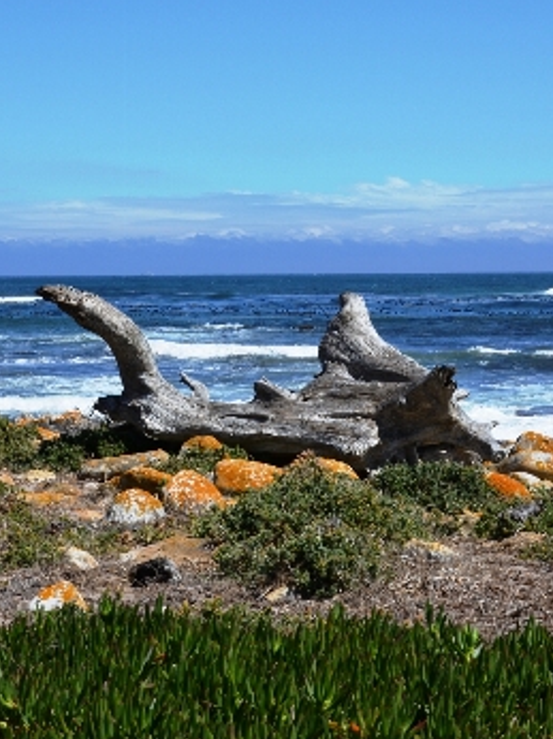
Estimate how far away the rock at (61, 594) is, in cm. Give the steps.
Edges: (28, 606), (86, 603)
Real size ≈ 34.5 cm
Apparent size = sqrt((86 - 28)^2 + (606 - 603)^2) = 58 px
Focal length ≈ 1300 px
Depth = focal length * real size / apparent size = 1300 * 34.5 / 58 = 773.3 cm
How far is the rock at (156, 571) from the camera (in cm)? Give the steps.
Edges: (128, 578), (179, 570)
Real size ≈ 34.2 cm
Apparent size = sqrt((179 - 128)^2 + (578 - 570)^2) = 52 px
Depth = focal length * real size / apparent size = 1300 * 34.2 / 52 = 855.0 cm
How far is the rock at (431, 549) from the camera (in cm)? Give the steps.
Edges: (404, 543), (457, 555)
Real size ≈ 38.0 cm
Apparent size = sqrt((457 - 404)^2 + (555 - 543)^2) = 54 px
Depth = focal length * real size / apparent size = 1300 * 38.0 / 54 = 914.8 cm
